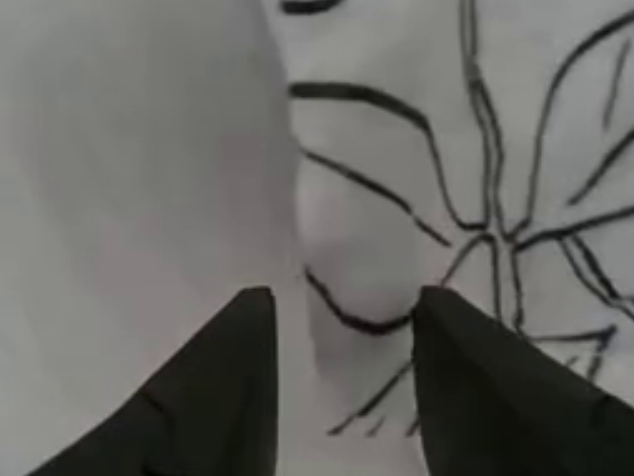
Distance of the point at [530, 274] from the lens?

12.7 centimetres

I'd like to know the distance between the point at [322, 369] and the point at [86, 447].

7.4 centimetres

Find the distance between the point at [322, 369] and the camera.

13.5 centimetres

Let me know the depth of the point at [86, 447].

6.4 centimetres

Between the point at [337, 374] and the point at [3, 234], what's the distance?

5.9 centimetres

how far away is the point at [226, 271] from the camera in this shot

12.9 centimetres

